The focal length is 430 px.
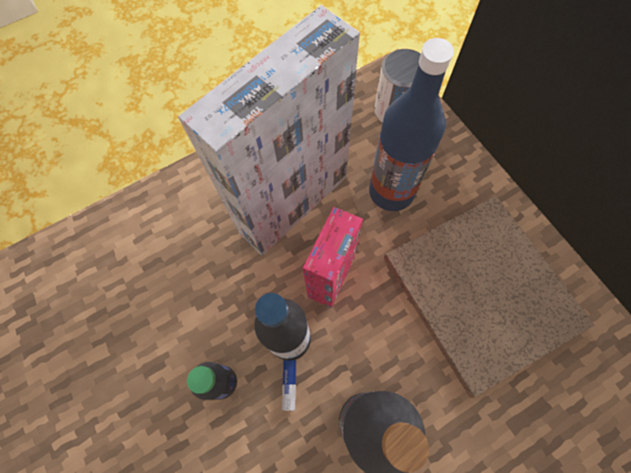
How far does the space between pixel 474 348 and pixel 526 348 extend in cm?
7.1

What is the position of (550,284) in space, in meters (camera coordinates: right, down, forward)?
(0.338, 0.070, 0.613)

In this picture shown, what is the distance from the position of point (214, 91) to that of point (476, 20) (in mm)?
696

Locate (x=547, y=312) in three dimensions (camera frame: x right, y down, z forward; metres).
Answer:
(0.326, 0.107, 0.600)

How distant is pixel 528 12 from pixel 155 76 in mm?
1307

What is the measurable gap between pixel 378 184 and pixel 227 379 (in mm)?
341

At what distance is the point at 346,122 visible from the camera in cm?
55.1

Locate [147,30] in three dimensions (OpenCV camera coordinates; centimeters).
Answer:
(-66.2, -81.1, 167.9)

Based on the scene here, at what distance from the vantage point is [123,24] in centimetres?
169.2

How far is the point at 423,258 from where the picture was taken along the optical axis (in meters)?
0.631

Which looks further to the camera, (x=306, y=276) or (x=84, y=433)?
(x=84, y=433)

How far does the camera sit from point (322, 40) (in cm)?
42.0

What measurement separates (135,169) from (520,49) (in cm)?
120.5

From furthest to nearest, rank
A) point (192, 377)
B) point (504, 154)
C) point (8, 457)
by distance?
1. point (504, 154)
2. point (8, 457)
3. point (192, 377)

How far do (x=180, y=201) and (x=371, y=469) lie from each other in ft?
1.623

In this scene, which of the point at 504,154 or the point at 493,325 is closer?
the point at 493,325

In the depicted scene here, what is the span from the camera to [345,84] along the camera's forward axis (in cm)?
47.6

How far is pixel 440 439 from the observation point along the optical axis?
0.567 metres

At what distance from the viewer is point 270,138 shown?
1.427ft

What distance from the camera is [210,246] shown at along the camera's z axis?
0.669 meters

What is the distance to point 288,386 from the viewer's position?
576 mm

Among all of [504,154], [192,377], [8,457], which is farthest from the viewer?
[504,154]
